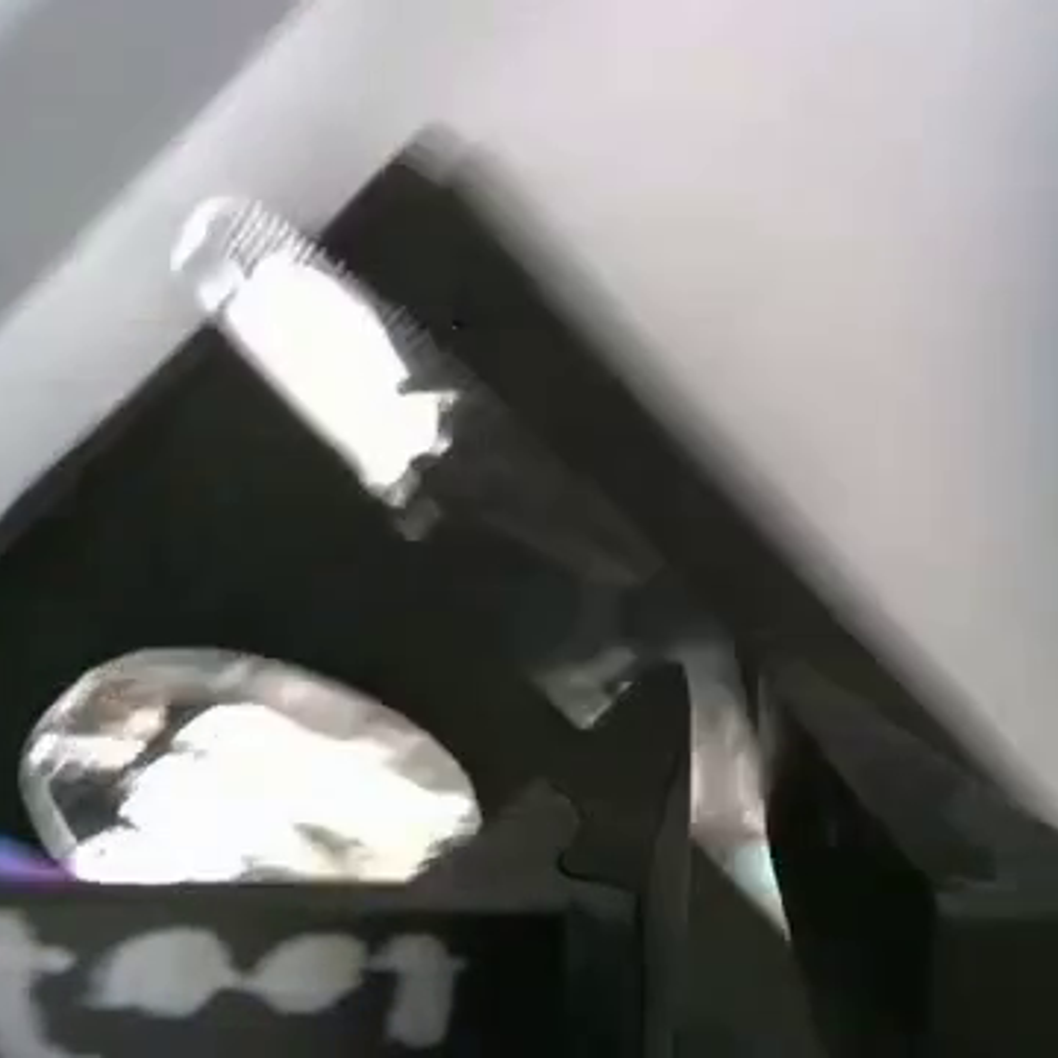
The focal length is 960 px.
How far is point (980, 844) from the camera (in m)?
0.065
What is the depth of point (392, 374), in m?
0.119
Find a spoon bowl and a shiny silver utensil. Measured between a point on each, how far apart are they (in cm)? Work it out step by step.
Spoon bowl: pixel (245, 768), depth ~ 11.4 cm
Shiny silver utensil: pixel (336, 371), depth ~ 11.7 cm
Offset across the image ~ 4.9 cm
Depth offset = 11.7 - 11.4 = 0.3 cm
Straight-line distance = sqrt(offset across the image**2 + depth offset**2) = sqrt(4.9**2 + 0.3**2) = 4.9 cm
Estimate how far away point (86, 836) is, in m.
0.111
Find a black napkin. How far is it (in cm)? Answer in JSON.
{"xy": [142, 559], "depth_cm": 11.8}
